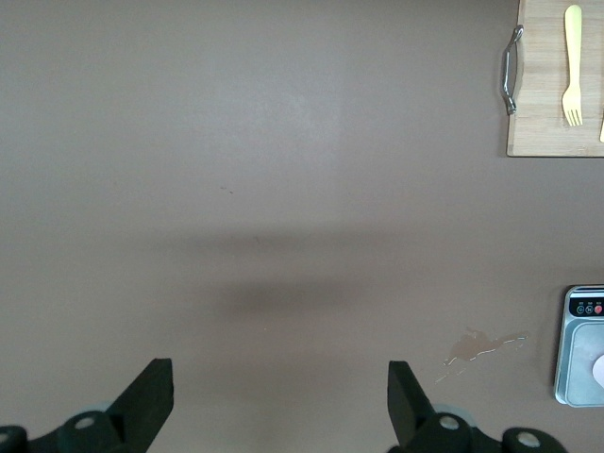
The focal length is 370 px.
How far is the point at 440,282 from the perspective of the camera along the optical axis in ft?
1.86

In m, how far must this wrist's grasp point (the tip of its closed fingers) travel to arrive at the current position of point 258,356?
0.43

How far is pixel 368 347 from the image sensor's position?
0.58 meters

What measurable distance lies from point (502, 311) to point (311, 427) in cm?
36.4

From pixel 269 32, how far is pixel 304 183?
20.6cm

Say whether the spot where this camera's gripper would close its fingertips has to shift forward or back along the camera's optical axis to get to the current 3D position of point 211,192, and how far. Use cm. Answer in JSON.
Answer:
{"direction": "forward", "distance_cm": 35.6}

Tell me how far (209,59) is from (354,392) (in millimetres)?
545

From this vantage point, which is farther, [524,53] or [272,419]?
[272,419]

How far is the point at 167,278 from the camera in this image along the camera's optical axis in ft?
1.77

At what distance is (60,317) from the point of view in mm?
542

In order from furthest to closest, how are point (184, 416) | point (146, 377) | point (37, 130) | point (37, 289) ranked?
point (184, 416) > point (37, 289) > point (37, 130) > point (146, 377)

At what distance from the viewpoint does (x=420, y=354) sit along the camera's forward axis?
0.59 metres

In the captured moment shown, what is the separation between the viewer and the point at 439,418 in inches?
4.20

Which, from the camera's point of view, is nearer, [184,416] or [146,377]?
[146,377]

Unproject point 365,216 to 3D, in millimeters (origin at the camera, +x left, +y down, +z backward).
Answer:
(-90, -21, -540)

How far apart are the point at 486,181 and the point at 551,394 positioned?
1.279ft

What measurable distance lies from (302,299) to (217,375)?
0.18m

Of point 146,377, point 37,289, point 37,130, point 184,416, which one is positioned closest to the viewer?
point 146,377

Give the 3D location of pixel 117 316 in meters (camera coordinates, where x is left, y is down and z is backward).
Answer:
(0.282, 0.129, -0.547)

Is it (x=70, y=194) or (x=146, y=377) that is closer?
(x=146, y=377)

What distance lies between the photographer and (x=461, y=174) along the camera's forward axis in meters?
0.54

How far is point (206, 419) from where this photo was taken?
1.930 feet

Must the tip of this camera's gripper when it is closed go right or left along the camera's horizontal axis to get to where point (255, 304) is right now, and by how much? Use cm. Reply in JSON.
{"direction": "left", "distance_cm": 6.5}

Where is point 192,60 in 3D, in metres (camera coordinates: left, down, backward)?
(0.150, -0.227, -0.486)

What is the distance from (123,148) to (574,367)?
755 mm

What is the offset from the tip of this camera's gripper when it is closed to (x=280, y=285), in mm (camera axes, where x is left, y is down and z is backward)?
(26, 20, -388)

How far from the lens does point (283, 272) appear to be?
549 millimetres
